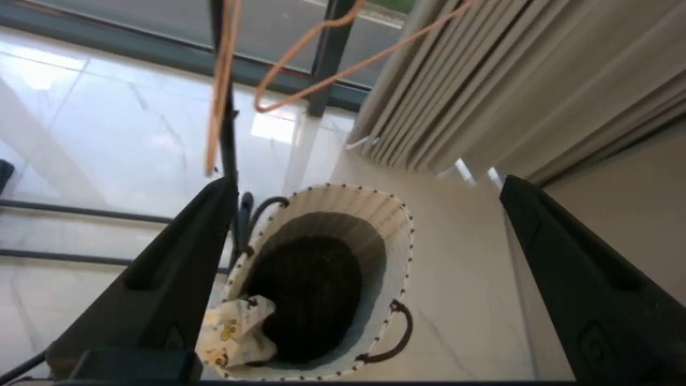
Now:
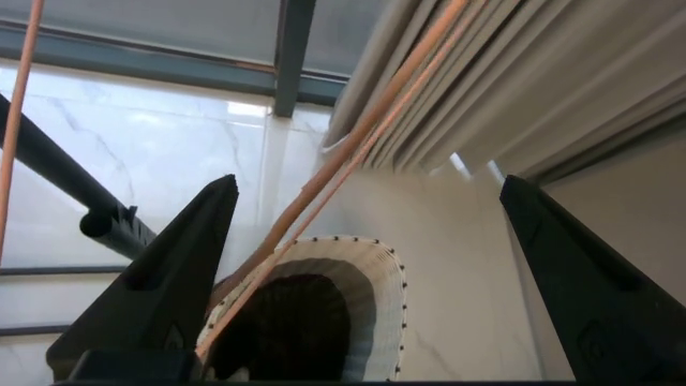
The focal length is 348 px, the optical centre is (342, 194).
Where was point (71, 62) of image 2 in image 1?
[148, 57]
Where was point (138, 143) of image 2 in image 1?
[194, 124]
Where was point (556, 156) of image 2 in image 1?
[549, 166]
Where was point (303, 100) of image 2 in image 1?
[333, 104]
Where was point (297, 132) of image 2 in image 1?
[325, 130]
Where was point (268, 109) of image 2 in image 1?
[302, 109]
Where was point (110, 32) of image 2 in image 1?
[183, 36]
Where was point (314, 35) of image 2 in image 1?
[347, 50]
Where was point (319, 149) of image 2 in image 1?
[344, 146]
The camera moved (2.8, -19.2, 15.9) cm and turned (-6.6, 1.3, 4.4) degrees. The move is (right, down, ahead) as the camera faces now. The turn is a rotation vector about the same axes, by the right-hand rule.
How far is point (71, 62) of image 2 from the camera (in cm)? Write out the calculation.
In image 1: (148, 57)
Lens distortion: small
Without the rotation = (148, 57) rotated by (6.6, -1.3, -4.4) degrees = (115, 23)
Disparity in x = 115 - 71 = 44 px
Pixels from centre = 115 - 342 = -227 px
Depth = (focal length × move right - pixels from centre × move ahead) / disparity = (348 × 2.8 - (-227) × 15.9) / 44 = (974.4 - (-3609.3)) / 44 = 4583.7 / 44 = 104.2 cm
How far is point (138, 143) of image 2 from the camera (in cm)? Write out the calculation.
In image 1: (194, 124)
Lens distortion: small
Without the rotation = (194, 124) rotated by (6.6, -1.3, -4.4) degrees = (173, 93)
Disparity in y = 93 - 143 = -50 px
Pixels from centre = 93 - 194 = -101 px
Depth = (focal length × move down - pixels from centre × move ahead) / disparity = (348 × (-19.2) - (-101) × 15.9) / (-50) = (-6681.6 - (-1605.9)) / (-50) = -5075.7 / (-50) = 101.5 cm
